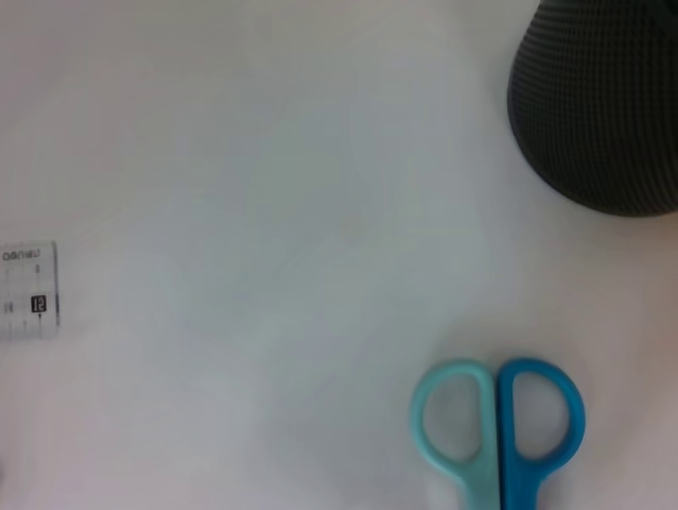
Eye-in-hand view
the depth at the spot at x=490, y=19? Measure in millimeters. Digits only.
216
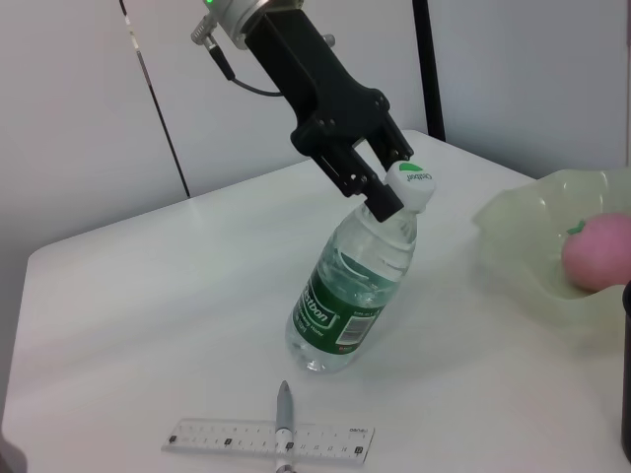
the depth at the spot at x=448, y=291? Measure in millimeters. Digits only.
537
